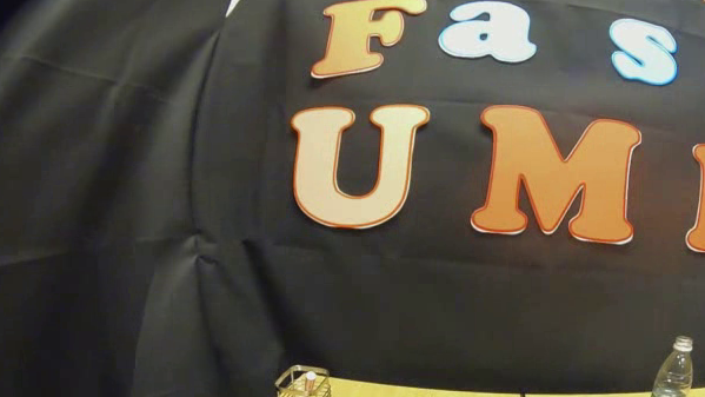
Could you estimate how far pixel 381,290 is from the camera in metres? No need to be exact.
0.73 m
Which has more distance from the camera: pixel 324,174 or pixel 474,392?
pixel 324,174
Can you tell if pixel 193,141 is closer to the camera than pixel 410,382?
nope
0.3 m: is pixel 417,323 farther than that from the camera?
yep
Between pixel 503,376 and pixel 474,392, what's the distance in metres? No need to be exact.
0.09 m
